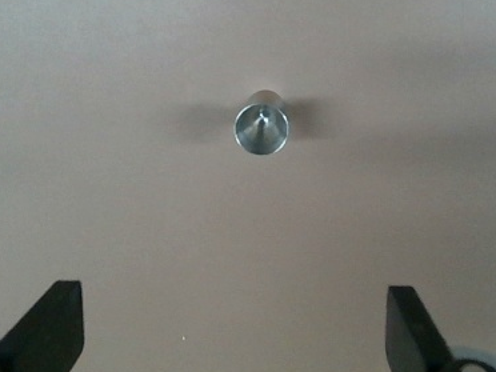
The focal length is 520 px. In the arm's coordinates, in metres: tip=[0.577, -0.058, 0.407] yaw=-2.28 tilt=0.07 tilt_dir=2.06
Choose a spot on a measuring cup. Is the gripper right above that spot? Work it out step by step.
Measuring cup: pixel (262, 127)
Where the gripper would land: (265, 133)
Offset right in the image ≈ -0.002 m
Offset up in the image ≈ 0.006 m
Image right, in the arm's axes = (cos(yaw), sin(yaw)) = (cos(-2.28), sin(-2.28)) = (-0.651, -0.759)
Image up, in the arm's axes = (-sin(yaw), cos(yaw)) = (0.759, -0.651)
Move = offset right × image right + offset up × image up = -0.002 × (-0.651, -0.759) + 0.006 × (0.759, -0.651) = (0.006, -0.002) m
Goal = tip + move = (0.577, -0.058) + (0.006, -0.002) = (0.583, -0.060) m
Distance to move = √(0.006² + (-0.002)²) = 0.006 m
Lined up (within 0.02 m)? 0.006 < 0.02, so yes
